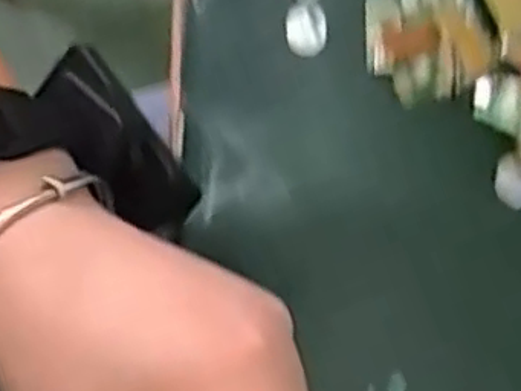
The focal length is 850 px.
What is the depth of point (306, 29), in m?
0.358
